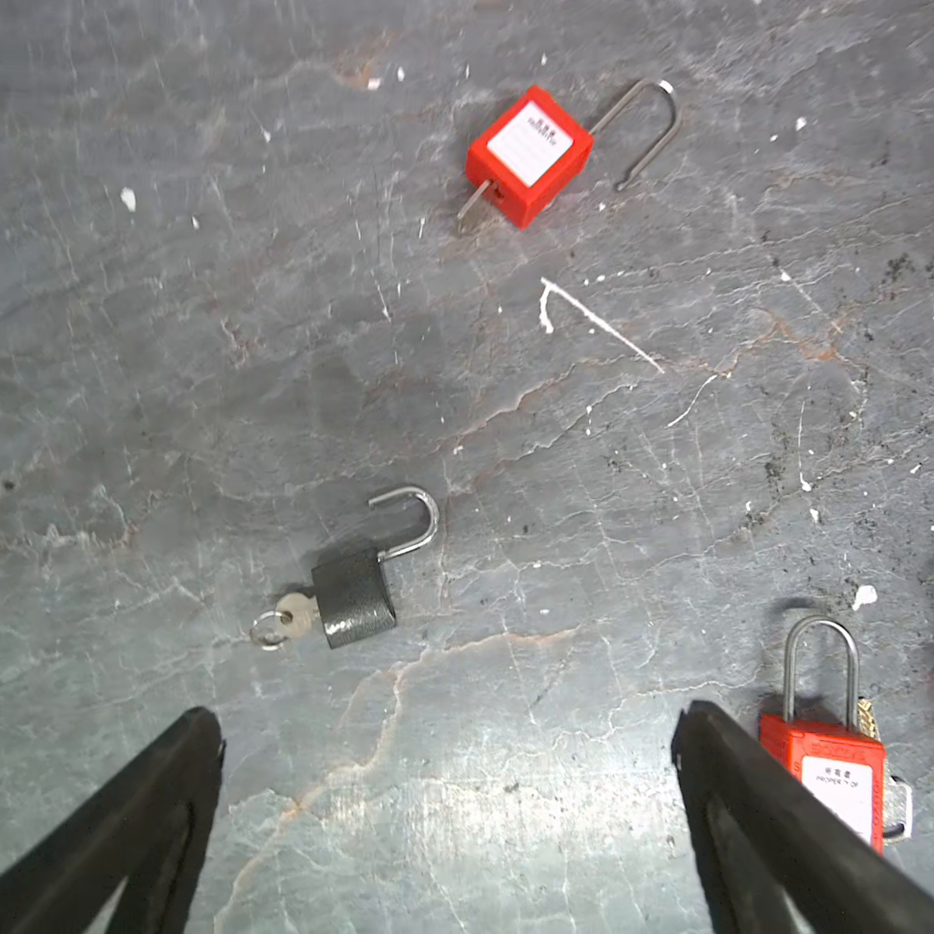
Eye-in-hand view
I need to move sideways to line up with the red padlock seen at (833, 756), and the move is six inches right.
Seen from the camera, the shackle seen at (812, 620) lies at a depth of nine inches.
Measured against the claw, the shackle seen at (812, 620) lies right.
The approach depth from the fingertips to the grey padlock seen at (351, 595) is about four inches.
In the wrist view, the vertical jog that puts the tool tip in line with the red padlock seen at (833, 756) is four inches down.
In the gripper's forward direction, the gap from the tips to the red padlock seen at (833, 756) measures three inches.
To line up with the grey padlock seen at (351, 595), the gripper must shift left.
